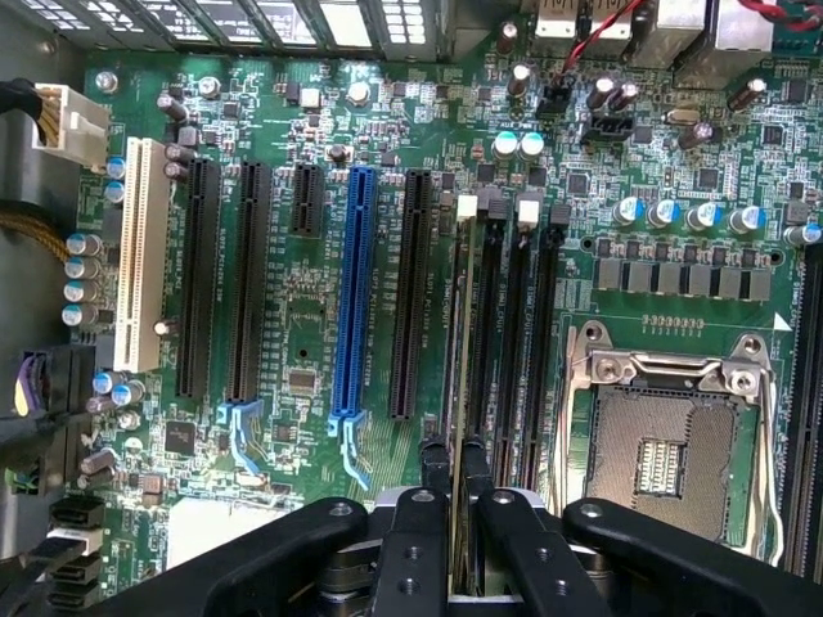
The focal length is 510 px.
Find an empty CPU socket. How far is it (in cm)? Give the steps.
Pixel: (669, 444)
Endpoints: (588, 422), (760, 441)
Apparent size = √((760 - 588)² + (441 - 422)²) = 173 px
True size ≈ 6.2 cm
Distance = focal length × true size / apparent size = 510 × 6.2 / 173 = 18.3 cm
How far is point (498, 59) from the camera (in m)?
0.186
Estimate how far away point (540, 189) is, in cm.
18.6
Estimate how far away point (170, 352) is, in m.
0.198
